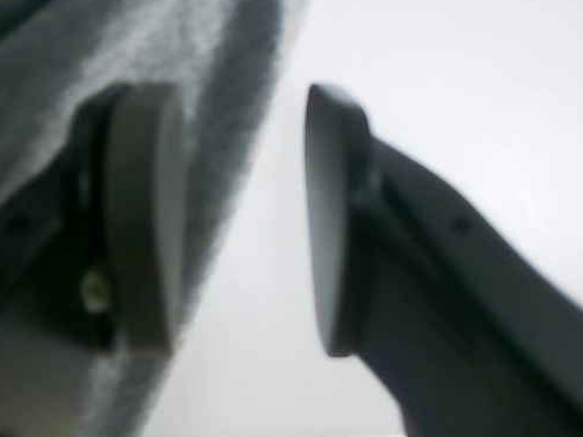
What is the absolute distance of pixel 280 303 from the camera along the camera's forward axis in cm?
15.9

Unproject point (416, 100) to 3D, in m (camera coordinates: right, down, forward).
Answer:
(0.033, -0.032, 0.171)

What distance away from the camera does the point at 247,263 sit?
15.9cm

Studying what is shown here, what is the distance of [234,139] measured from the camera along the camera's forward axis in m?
0.143

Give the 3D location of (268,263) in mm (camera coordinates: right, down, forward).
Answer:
(-6, 11, 159)

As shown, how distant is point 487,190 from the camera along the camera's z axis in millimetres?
172

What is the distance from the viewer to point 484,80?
175 mm

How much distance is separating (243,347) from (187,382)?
0.016m

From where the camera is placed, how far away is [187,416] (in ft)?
0.514

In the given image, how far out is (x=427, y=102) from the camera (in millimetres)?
172

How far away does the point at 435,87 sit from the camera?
6.78 inches

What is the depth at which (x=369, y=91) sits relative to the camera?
0.169 metres

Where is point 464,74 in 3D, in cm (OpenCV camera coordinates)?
(4.6, -3.9, 17.4)
